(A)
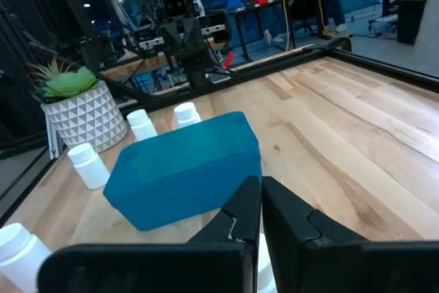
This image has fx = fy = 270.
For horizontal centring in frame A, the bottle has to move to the right.
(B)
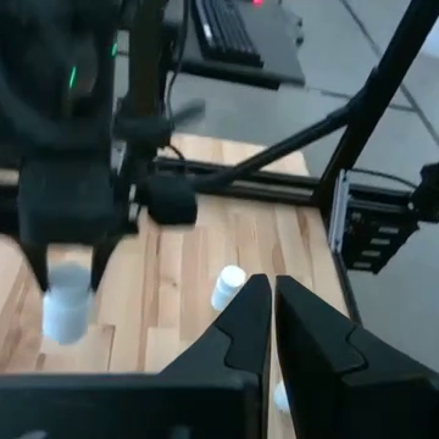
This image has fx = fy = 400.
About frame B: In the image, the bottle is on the left.
